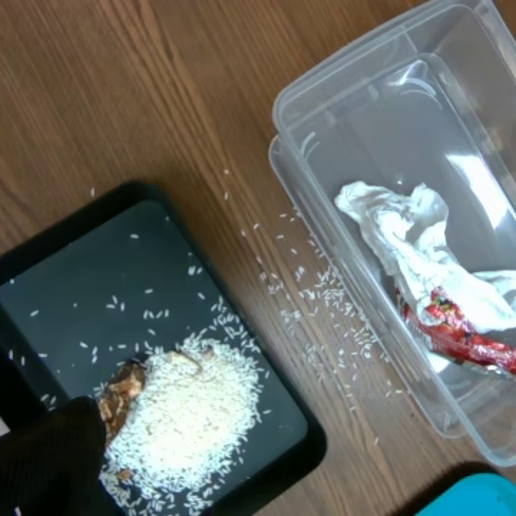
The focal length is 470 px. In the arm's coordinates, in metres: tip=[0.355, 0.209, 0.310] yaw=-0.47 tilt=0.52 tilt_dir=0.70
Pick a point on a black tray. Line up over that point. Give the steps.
Black tray: pixel (118, 251)
Going straight down, the gripper lands at: (248, 304)
Gap right in the picture ≈ -0.108 m
Gap up in the picture ≈ 0.044 m
Picture right, in the arm's axes = (cos(yaw), sin(yaw)) = (cos(-0.47), sin(-0.47)) = (0.892, -0.453)
Picture up, in the arm's axes = (-sin(yaw), cos(yaw)) = (0.453, 0.892)
Move = gap right · picture right + gap up · picture up = -0.108 · (0.892, -0.453) + 0.044 · (0.453, 0.892) = (-0.076, 0.088) m
Target = tip + move = (0.355, 0.209) + (-0.076, 0.088) = (0.279, 0.297) m
Distance to move = √((-0.076)² + 0.088²) = 0.116 m
Lined up to begin with (within 0.02 m)? 0.116 ≥ 0.02, so no
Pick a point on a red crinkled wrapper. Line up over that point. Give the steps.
Red crinkled wrapper: pixel (456, 338)
Going straight down, the gripper lands at: (248, 304)
Gap right in the picture ≈ 0.176 m
Gap up in the picture ≈ -0.029 m
Picture right, in the arm's axes = (cos(yaw), sin(yaw)) = (cos(-0.47), sin(-0.47)) = (0.892, -0.453)
Picture up, in the arm's axes = (-sin(yaw), cos(yaw)) = (0.453, 0.892)
Move = gap right · picture right + gap up · picture up = 0.176 · (0.892, -0.453) + (-0.029) · (0.453, 0.892) = (0.144, -0.106) m
Target = tip + move = (0.355, 0.209) + (0.144, -0.106) = (0.499, 0.103) m
Distance to move = √(0.144² + (-0.106)²) = 0.179 m
Lined up to begin with (within 0.02 m)? 0.179 ≥ 0.02, so no
